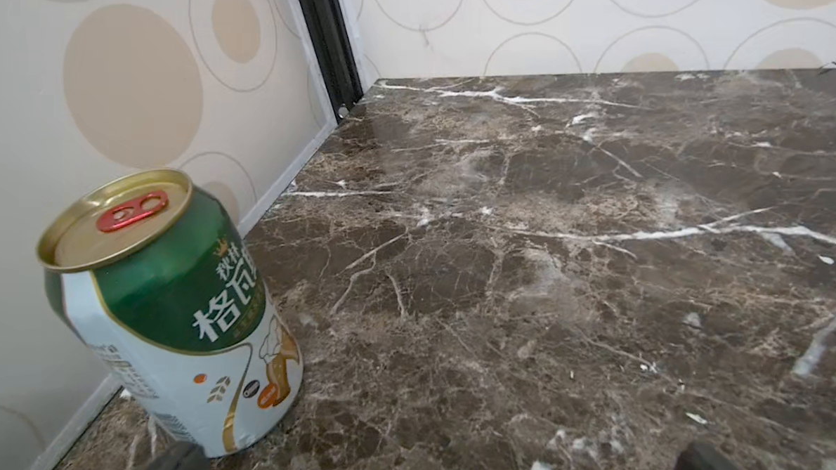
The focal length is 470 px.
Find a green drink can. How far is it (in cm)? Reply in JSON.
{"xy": [153, 282], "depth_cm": 16.3}
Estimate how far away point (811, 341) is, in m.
0.217
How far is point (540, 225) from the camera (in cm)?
30.4
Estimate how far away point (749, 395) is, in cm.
20.3
